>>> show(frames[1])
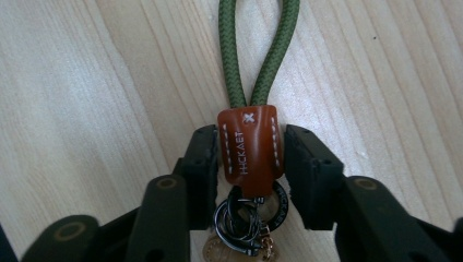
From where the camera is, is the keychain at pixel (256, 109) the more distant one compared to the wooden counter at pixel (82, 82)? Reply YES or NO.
NO
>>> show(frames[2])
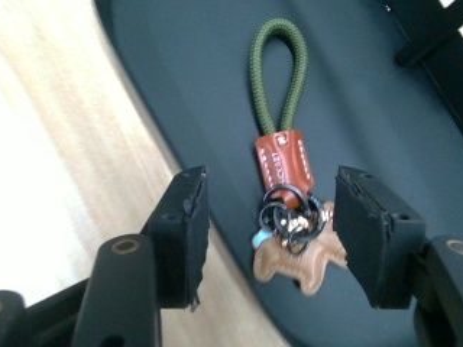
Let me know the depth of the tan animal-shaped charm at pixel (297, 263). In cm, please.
16 centimetres
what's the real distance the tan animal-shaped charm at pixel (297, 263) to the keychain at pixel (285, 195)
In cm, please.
4 centimetres
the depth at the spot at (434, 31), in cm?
16 centimetres
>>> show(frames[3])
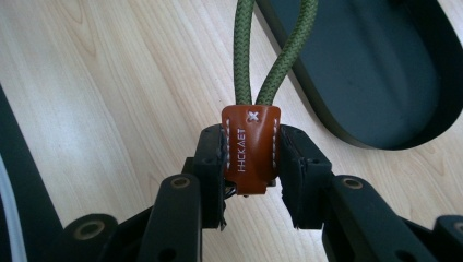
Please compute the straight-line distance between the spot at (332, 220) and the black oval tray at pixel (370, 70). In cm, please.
25 centimetres
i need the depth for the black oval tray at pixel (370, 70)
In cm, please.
26 centimetres
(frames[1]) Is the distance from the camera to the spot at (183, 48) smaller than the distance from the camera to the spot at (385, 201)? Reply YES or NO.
NO
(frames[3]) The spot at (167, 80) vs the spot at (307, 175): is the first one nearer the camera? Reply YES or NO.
NO
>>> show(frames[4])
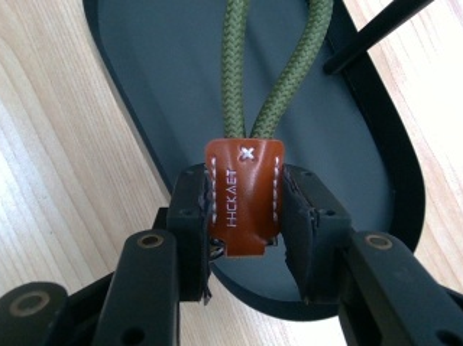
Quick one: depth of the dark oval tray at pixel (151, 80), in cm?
22 centimetres
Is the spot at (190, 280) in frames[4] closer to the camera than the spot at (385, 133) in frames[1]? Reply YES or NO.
YES
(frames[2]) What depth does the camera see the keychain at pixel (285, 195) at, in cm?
16 centimetres
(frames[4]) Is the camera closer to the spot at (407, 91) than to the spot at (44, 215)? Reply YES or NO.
NO
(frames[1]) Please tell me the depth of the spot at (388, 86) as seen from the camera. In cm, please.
11 centimetres
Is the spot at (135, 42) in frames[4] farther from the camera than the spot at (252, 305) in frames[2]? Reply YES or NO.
YES
